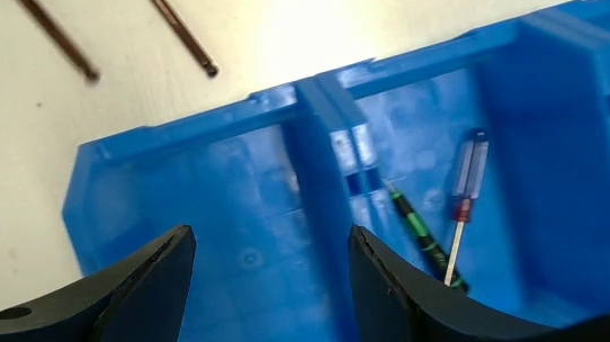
Input: What is the distance that the fingertips are from the green screwdriver located at (413, 221)?
Output: 21.1 cm
Input: L/R offset to the blue screwdriver located at (472, 161) from the tips?
Output: right: 14.7 cm
Input: Quick check: fingertips to the blue screwdriver located at (472, 161), along the approach axis, how far?
Output: 15.1 cm
